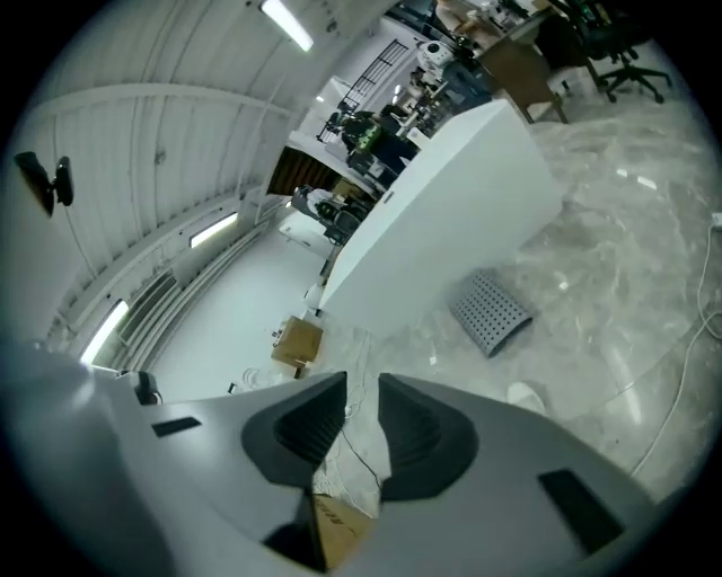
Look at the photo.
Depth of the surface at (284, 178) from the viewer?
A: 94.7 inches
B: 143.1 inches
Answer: B
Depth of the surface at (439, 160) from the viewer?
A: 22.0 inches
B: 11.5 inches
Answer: A
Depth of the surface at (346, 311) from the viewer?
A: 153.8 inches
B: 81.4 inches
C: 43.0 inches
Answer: C
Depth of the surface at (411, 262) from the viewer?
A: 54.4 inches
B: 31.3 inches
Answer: B
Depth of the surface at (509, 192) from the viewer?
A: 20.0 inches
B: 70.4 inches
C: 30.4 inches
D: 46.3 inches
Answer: A
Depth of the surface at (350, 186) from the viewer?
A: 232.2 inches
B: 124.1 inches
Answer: B
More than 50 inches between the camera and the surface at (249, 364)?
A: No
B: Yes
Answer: B
